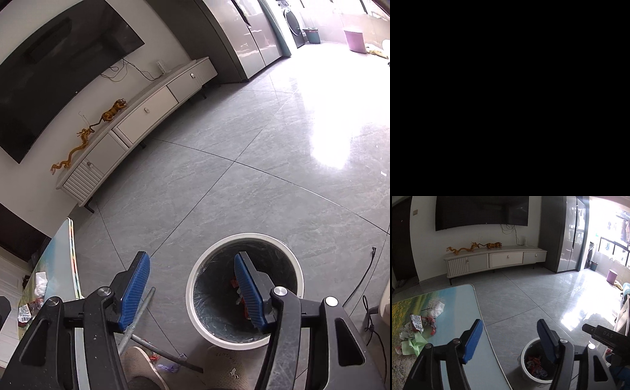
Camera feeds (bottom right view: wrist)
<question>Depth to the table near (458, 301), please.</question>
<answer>37.4 cm</answer>
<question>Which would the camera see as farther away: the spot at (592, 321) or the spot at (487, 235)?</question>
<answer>The spot at (487, 235)</answer>
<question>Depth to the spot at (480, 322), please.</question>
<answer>11.2 cm</answer>
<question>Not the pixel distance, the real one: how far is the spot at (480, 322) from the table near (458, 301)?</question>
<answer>31.7 cm</answer>
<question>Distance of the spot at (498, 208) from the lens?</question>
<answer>123.4 cm</answer>
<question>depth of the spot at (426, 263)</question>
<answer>117.9 cm</answer>
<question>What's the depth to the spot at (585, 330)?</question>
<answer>17.9 cm</answer>
